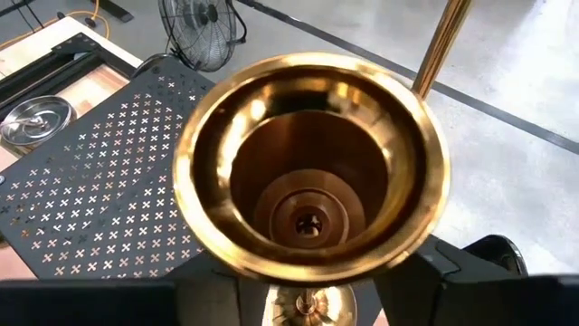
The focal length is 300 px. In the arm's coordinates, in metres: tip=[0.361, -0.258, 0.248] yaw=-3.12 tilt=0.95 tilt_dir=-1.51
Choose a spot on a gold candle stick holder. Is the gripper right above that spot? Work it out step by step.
Gold candle stick holder: at (308, 163)
Going straight down, the gripper lands at: (323, 215)
Gap right in the picture ≈ -0.005 m
Gap up in the picture ≈ 0.006 m
Picture right, in the arm's axes = (cos(yaw), sin(yaw)) = (cos(-3.12), sin(-3.12)) = (-1.000, -0.022)
Picture up, in the arm's axes = (-sin(yaw), cos(yaw)) = (0.022, -1.000)
Move = gap right × picture right + gap up × picture up = -0.005 × (-1.000, -0.022) + 0.006 × (0.022, -1.000) = (0.005, -0.006) m
Target = tip + move = (0.361, -0.258) + (0.005, -0.006) = (0.366, -0.264) m
Length of the move = √(0.005² + (-0.006)²) = 0.008 m
Lined up (within 0.02 m)? 0.008 < 0.02, so yes
